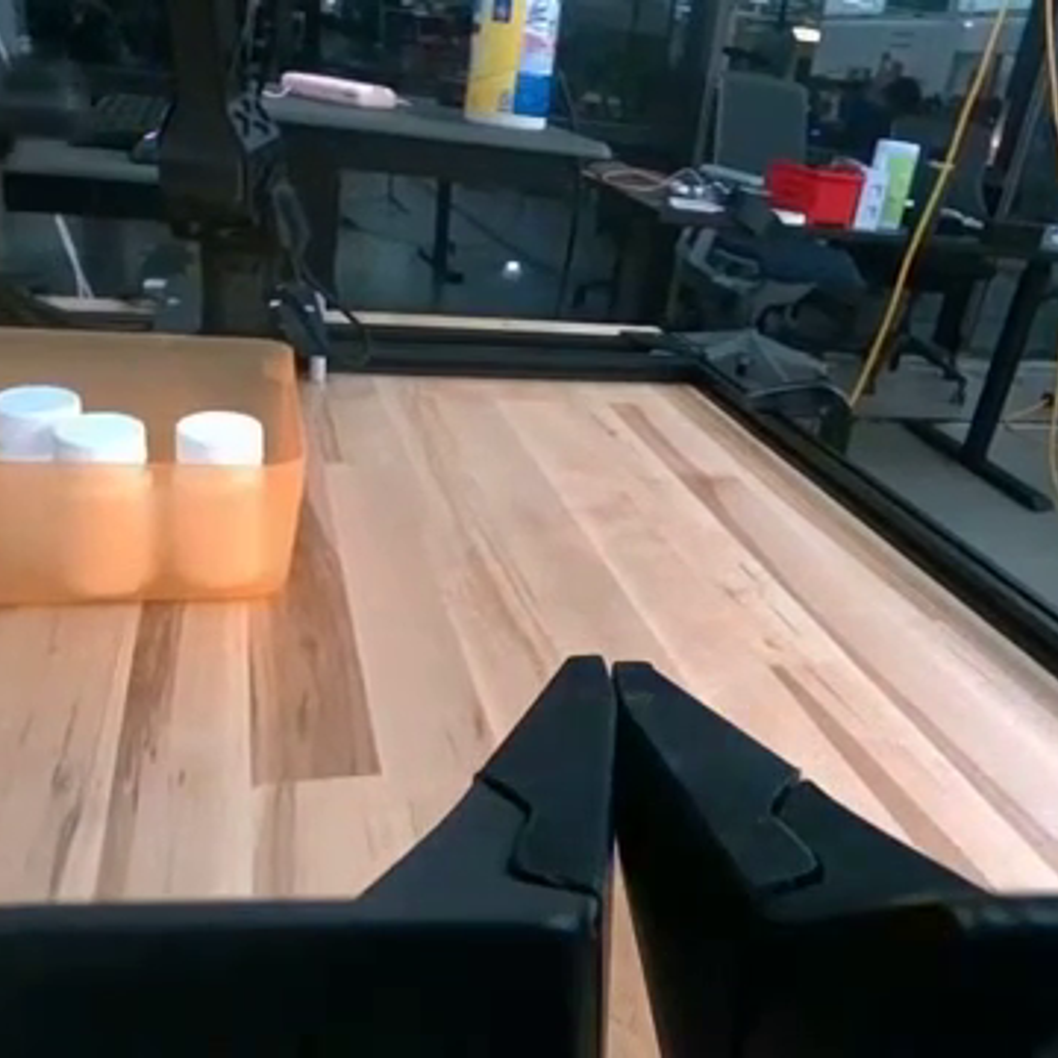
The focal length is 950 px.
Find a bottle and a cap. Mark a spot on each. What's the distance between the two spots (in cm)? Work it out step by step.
Bottle: at (216, 509), depth ≈ 40.2 cm
Cap: at (216, 436), depth ≈ 41.7 cm
Offset across the image ≈ 3.3 cm
Depth offset = 41.7 - 40.2 = 1.5 cm
Total distance = √(offset across the image² + depth offset²) = √(3.3² + 1.5²) = 3.6 cm
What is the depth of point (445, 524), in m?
0.52
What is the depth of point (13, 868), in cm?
28.3
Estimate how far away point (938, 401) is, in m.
3.56
